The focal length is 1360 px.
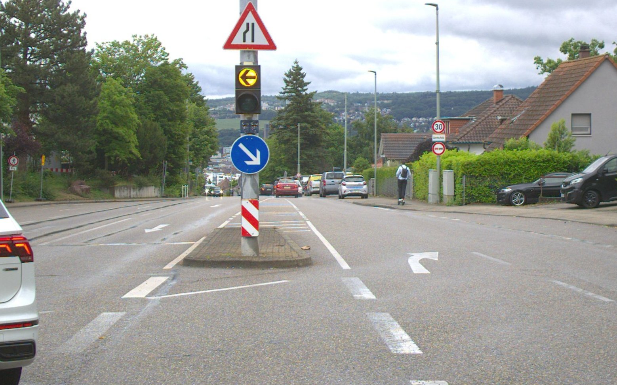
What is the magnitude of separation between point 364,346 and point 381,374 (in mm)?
1664

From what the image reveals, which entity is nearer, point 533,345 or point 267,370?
point 267,370

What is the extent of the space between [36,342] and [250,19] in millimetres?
15632

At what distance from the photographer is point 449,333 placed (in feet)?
39.9

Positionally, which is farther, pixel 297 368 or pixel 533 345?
pixel 533 345

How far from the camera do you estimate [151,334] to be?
11.9m

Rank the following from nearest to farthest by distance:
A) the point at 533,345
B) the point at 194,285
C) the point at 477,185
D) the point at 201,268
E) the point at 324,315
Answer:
1. the point at 533,345
2. the point at 324,315
3. the point at 194,285
4. the point at 201,268
5. the point at 477,185

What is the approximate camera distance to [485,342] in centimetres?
1157

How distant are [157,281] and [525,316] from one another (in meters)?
5.51

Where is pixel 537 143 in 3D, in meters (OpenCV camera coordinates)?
(10.20, -2.17, 60.32)

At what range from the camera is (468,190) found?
190 ft

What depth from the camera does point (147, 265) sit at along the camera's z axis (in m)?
20.4

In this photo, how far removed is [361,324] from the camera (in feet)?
42.0

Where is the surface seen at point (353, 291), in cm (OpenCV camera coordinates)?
(53, 117, 1607)

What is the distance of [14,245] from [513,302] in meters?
8.41

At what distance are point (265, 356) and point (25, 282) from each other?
131 inches

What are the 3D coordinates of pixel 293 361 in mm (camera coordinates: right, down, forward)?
(-113, 1280, 10372)

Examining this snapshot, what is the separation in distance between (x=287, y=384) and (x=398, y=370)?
99cm

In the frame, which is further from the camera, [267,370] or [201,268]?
[201,268]

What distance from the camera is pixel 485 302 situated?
14.8 meters

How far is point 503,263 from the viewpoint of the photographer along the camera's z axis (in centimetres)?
2113

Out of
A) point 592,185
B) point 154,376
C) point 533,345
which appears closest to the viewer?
point 154,376

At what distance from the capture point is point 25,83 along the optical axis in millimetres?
73934
